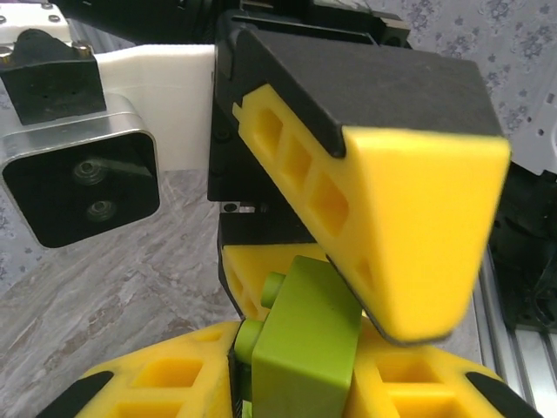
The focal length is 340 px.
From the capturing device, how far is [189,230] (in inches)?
23.61

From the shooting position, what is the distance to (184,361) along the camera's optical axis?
7.1cm

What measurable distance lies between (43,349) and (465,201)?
57.0cm

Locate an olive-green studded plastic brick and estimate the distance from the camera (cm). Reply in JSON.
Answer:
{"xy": [305, 344], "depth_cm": 6.6}

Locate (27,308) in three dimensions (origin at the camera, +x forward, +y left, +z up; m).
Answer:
(0.525, 0.397, -0.154)

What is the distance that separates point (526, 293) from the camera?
14.90 inches

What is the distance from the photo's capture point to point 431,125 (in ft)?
0.202

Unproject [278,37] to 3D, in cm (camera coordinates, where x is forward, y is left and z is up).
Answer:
(7.2, 0.1, 3.7)

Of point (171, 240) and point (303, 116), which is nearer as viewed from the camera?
point (303, 116)

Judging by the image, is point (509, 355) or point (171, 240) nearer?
point (509, 355)

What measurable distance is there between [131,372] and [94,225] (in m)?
0.069

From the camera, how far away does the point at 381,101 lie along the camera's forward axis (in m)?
0.064

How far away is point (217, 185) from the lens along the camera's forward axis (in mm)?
127

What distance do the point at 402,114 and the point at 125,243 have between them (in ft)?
2.053

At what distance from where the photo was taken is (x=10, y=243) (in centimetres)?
58.9

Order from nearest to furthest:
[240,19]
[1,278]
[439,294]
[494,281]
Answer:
[439,294] → [240,19] → [494,281] → [1,278]

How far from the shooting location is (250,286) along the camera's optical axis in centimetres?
11.5

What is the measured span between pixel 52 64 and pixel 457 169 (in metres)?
0.101
